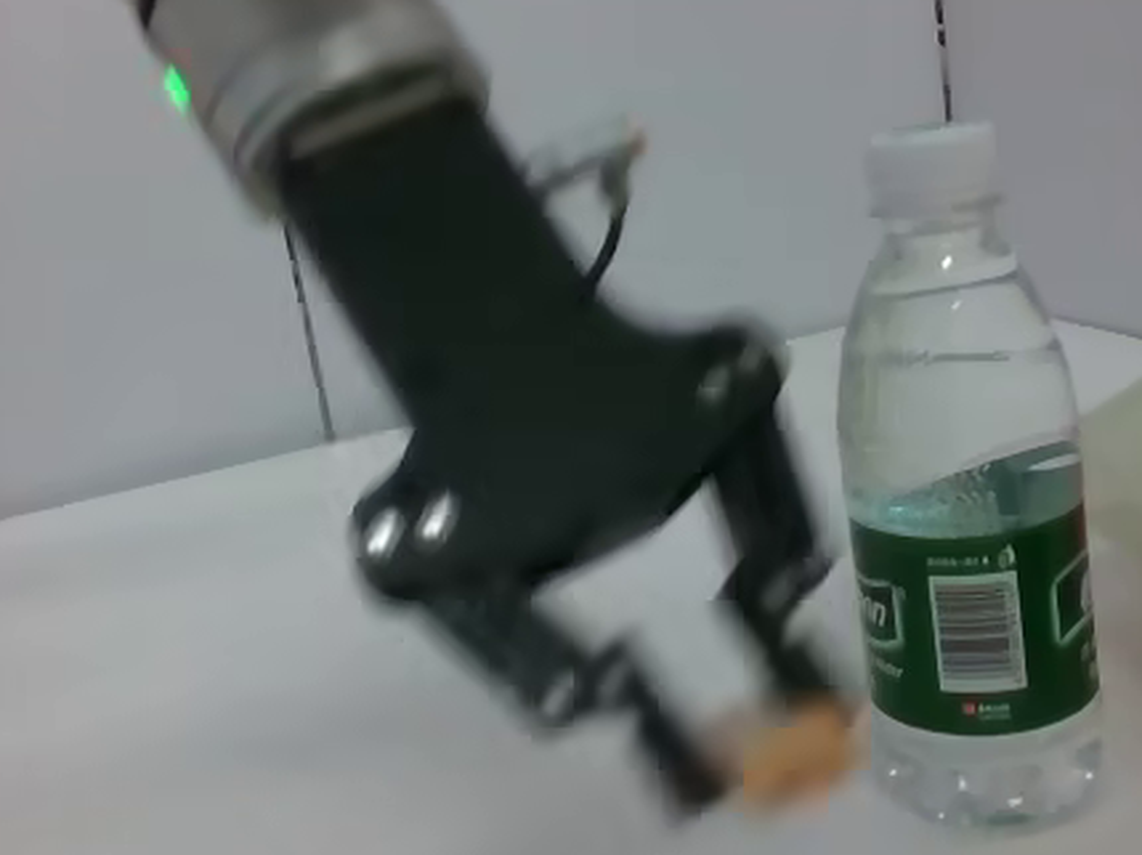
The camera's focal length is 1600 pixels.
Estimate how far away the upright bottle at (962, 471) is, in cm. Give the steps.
True span ≈ 17.7 cm
Opposite edges: (928, 130), (998, 828)
Apparent span = √((998 − 928)² + (828 − 130)²) = 702 px
Depth = focal length × true span / apparent span = 1600 × 17.7 / 702 = 40.3 cm
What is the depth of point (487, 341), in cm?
31.2
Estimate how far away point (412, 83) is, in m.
0.318
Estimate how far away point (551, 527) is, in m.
0.308
